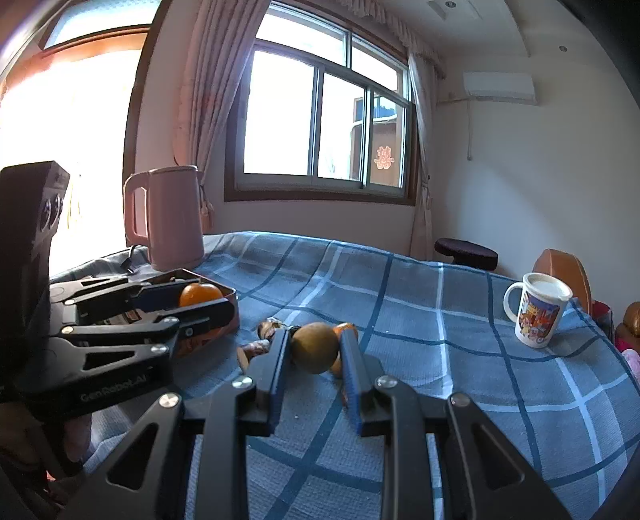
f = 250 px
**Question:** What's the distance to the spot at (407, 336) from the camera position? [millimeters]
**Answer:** approximately 301 millimeters

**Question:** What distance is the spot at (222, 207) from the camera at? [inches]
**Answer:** approximately 47.4 inches

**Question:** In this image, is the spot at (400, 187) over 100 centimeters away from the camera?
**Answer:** yes

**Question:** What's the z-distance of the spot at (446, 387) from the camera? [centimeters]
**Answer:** approximately 20.0 centimeters

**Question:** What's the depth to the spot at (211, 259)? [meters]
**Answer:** approximately 0.531 meters

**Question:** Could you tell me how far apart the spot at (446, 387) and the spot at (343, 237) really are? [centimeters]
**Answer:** approximately 166.6 centimeters

